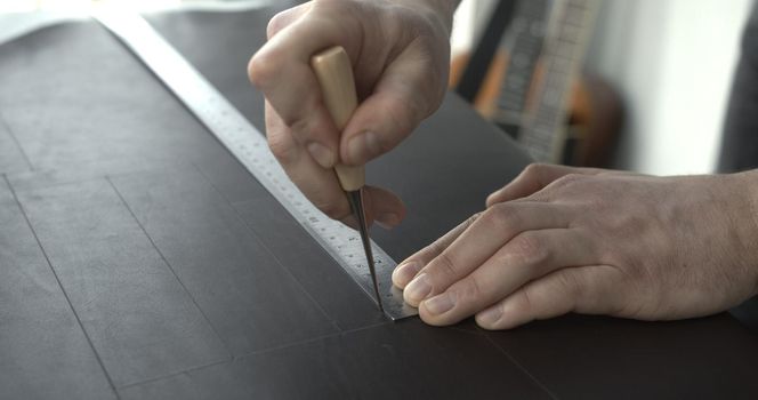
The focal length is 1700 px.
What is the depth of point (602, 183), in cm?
89.4
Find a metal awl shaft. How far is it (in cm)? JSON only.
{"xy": [364, 238], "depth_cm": 84.9}
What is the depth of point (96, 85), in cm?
115.8
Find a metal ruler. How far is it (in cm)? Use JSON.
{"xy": [255, 154], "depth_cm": 103.7}
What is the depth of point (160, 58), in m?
1.231
